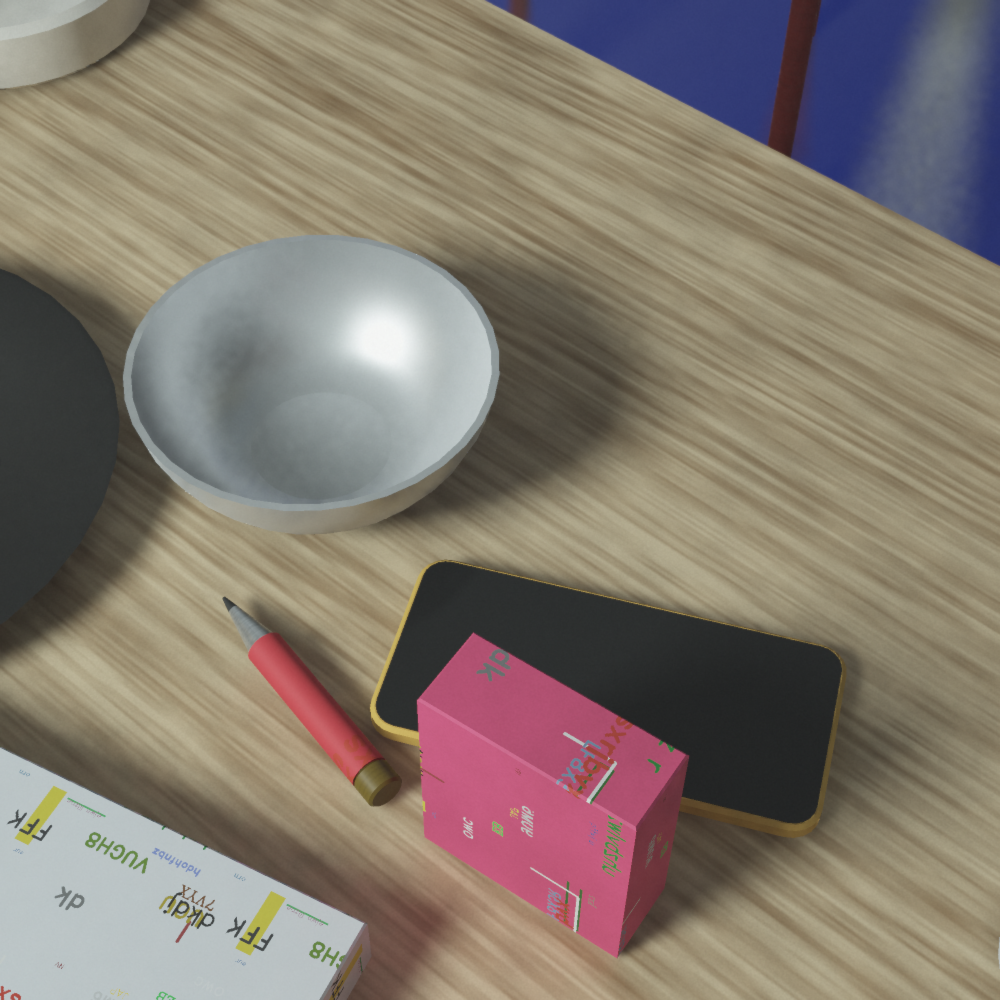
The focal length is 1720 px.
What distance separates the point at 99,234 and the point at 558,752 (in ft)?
1.25

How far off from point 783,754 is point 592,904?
0.10 meters

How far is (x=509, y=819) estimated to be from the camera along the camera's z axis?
1.755ft

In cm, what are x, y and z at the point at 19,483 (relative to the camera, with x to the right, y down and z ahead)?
(-18.7, -0.6, 67.0)

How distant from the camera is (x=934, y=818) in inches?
23.30

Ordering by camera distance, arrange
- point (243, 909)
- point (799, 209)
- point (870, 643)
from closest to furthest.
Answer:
point (243, 909) < point (870, 643) < point (799, 209)

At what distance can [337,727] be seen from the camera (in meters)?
0.60

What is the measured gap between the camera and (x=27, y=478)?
2.200 feet

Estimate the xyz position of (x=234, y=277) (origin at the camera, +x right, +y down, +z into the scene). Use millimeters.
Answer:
(-107, -89, 692)

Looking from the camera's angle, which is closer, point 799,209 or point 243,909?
point 243,909

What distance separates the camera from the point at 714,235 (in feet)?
2.53

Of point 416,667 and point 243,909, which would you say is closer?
point 243,909

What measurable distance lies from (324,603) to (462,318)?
0.13 metres

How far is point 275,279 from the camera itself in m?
0.70

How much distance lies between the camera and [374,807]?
1.944 feet

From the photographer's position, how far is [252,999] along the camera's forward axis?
20.56 inches

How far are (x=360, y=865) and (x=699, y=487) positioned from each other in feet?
0.68
